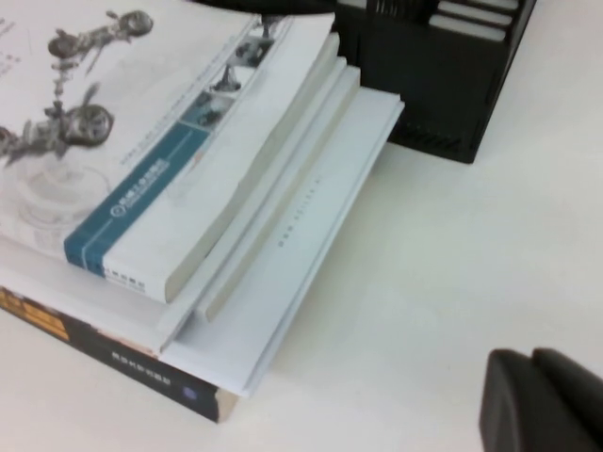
Which one is closer up, the spot at (23, 417) or the spot at (448, 216)?
The spot at (23, 417).
Okay, the spot at (143, 241) versus the spot at (425, 49): which one's closer to the camera?
The spot at (143, 241).
Estimate depth: the spot at (40, 331). Report lengths in m. Roughly is fine.
0.32 metres.
Distance of the spot at (387, 110) from the lens (m)? Roughly is fine.
0.35 metres.
What's the range from the camera to the spot at (92, 88) (m)? Roughly is fine.
0.31 metres.
In three-dimensional space, how far apart are the spot at (387, 110) and the spot at (92, 88) (m)? Roughly is fine.
0.17 metres.
